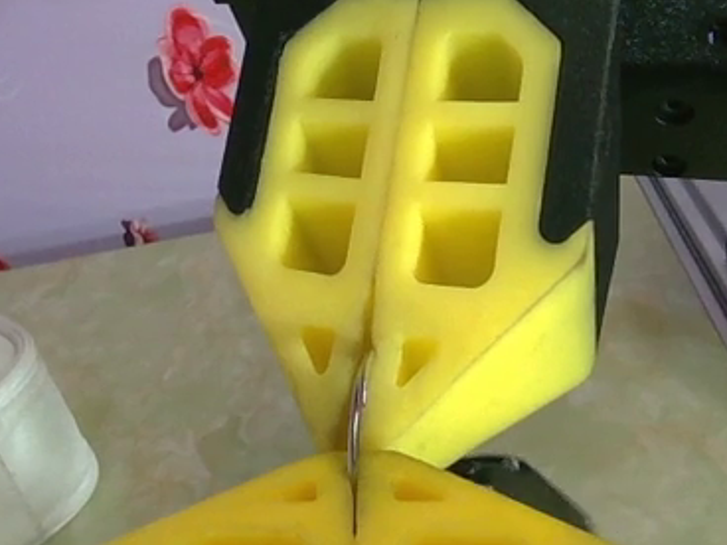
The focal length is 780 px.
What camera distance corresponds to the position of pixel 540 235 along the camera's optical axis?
92 millimetres

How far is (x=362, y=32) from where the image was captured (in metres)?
0.106

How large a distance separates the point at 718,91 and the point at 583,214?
0.059m

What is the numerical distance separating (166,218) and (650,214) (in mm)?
459

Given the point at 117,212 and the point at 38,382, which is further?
the point at 117,212

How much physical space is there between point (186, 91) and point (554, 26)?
650 mm

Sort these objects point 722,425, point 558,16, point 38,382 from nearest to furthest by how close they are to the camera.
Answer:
point 558,16, point 722,425, point 38,382

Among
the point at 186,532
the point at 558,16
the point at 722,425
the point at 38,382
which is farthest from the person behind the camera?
the point at 38,382

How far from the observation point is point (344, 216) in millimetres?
103

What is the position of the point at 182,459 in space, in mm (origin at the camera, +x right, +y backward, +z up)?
(-103, -451, -105)

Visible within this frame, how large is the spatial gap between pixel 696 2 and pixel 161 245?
638 mm

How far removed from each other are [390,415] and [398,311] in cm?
1.3

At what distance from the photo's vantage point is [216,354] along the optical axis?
0.534 m

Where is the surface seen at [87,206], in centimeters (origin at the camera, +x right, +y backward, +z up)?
(-27.9, -77.6, 6.7)

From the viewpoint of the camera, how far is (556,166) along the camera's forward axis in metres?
0.093

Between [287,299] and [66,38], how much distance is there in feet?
2.219

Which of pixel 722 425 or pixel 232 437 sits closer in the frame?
pixel 722 425

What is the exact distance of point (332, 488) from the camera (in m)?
0.082

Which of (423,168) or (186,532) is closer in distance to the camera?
(186,532)

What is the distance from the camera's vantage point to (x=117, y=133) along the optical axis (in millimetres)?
731

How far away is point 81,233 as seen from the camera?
2.602 feet

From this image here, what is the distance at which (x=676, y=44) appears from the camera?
12.8 cm

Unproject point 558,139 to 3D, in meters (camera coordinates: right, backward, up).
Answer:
(0.023, -0.093, 0.016)
